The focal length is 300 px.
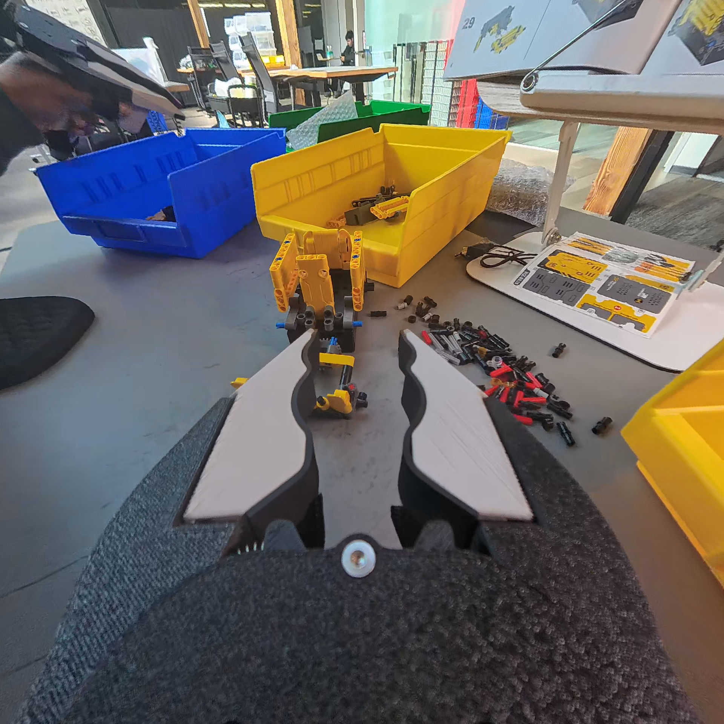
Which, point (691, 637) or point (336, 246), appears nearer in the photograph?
point (691, 637)

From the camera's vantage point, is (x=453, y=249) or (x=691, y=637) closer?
(x=691, y=637)

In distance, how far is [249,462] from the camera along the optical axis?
73 millimetres

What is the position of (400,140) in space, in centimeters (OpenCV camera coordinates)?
(6.3, -36.1, 49.6)

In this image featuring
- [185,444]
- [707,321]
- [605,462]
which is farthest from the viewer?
[707,321]

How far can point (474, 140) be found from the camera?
1.436ft

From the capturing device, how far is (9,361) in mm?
259

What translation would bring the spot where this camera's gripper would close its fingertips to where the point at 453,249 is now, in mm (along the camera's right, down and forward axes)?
(120, -133, 245)

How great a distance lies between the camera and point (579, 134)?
3.659 metres

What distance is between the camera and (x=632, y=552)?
0.514 ft

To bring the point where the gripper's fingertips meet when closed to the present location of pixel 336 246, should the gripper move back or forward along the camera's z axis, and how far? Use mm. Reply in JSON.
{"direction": "forward", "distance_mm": 141}

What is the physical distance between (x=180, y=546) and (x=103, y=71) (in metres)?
0.547

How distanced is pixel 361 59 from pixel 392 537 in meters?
6.848

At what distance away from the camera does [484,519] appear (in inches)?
2.44

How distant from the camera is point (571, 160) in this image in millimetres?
3053

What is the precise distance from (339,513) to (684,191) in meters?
3.585

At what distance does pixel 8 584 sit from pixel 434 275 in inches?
15.71

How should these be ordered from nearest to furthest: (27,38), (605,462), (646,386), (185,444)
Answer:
(185,444) → (605,462) → (646,386) → (27,38)

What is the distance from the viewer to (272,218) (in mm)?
368

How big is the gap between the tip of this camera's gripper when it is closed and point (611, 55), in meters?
0.259

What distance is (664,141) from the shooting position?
138.9cm

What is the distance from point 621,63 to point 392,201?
0.953 ft

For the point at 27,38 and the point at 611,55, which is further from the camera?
the point at 27,38

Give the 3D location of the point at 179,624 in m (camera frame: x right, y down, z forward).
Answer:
(-0.027, 0.038, 0.044)

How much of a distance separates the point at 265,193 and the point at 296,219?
0.189ft

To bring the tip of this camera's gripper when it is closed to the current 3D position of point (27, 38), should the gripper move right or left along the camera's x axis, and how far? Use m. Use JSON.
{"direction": "left", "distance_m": 0.341}

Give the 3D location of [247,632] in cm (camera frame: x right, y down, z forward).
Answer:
(-1.6, 3.9, 4.3)
